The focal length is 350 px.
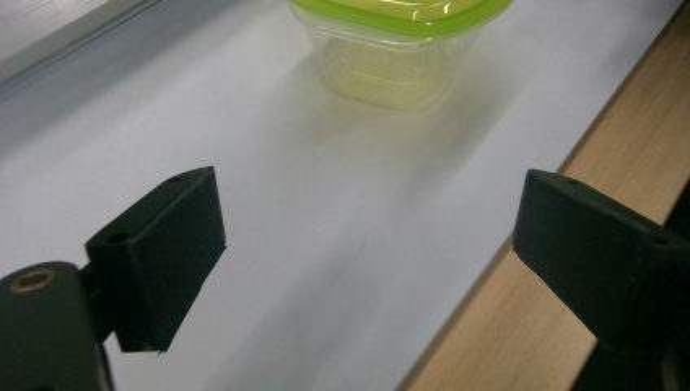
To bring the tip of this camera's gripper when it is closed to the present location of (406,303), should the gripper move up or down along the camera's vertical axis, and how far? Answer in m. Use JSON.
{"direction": "down", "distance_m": 0.042}

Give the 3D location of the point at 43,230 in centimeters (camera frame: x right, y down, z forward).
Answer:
(-13.8, 1.6, 16.0)

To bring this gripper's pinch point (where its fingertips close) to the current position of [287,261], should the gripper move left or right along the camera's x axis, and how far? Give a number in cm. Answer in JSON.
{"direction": "left", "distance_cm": 3.5}

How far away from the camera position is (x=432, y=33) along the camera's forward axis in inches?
4.97

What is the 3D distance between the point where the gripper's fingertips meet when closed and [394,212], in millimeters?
52

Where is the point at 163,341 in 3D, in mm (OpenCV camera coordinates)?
(-38, 30, 73)

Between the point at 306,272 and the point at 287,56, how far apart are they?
127 millimetres

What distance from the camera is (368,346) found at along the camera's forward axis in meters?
0.137

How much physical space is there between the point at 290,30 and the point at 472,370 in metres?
0.205

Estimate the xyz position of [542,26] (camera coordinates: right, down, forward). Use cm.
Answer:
(12.0, -10.2, 21.2)

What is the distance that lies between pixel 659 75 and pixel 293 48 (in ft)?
0.723

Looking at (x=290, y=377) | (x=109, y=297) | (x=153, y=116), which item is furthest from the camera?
(x=153, y=116)

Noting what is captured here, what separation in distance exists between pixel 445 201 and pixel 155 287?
0.127 m

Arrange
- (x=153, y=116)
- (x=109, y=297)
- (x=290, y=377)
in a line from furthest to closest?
(x=153, y=116) > (x=290, y=377) > (x=109, y=297)

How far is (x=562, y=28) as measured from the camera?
8.34 inches

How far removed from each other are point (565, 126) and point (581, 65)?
0.153ft

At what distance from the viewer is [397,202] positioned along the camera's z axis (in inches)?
6.44

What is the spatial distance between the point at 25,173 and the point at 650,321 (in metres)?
0.245

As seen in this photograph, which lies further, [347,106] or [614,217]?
[347,106]

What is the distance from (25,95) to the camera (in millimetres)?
195

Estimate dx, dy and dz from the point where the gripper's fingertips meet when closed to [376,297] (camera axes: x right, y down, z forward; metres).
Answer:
(0.003, 0.040, 0.034)

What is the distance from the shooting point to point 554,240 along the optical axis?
3.51 inches

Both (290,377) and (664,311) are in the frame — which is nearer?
(664,311)

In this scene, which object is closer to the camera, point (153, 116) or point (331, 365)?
point (331, 365)

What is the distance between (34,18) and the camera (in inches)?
7.84

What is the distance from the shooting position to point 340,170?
171mm

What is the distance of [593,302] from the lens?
0.077 m
